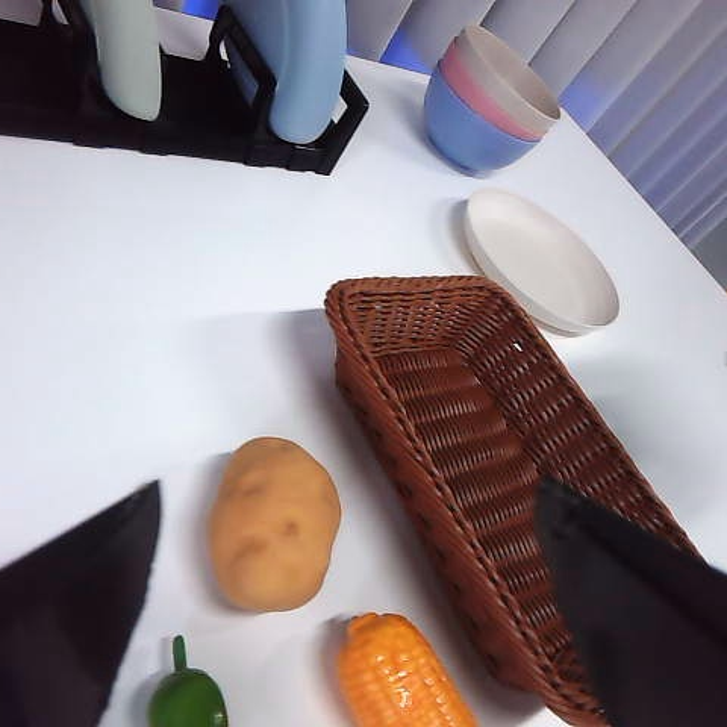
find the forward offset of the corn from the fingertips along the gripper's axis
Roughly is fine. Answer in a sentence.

Along where the gripper points, the separation between its tips and the corn is 13 cm.

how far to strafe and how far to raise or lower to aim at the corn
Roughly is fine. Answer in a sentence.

To line the gripper up with the corn, it should move 2 cm to the right and 18 cm down.

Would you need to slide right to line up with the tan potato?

no

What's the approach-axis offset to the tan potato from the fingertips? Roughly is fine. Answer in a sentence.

Looking down the gripper's axis, the fingertips are behind the tan potato by 16 cm.

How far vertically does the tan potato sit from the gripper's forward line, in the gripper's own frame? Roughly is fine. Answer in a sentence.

Aligning the fingers with the tan potato, as seen in the wrist camera, takes a vertical move of 11 cm down.

